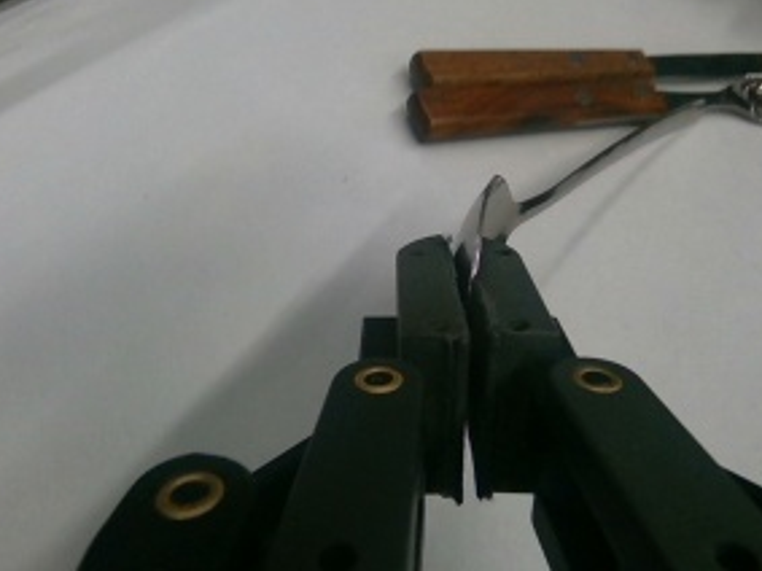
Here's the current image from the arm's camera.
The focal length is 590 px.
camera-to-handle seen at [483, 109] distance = 19cm
